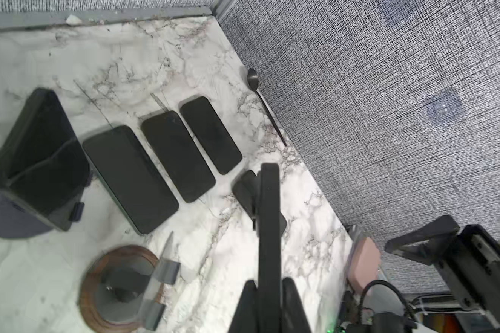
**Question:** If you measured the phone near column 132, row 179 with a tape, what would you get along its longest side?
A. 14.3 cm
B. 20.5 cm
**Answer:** A

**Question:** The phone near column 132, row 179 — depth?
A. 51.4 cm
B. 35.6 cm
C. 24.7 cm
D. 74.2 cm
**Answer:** B

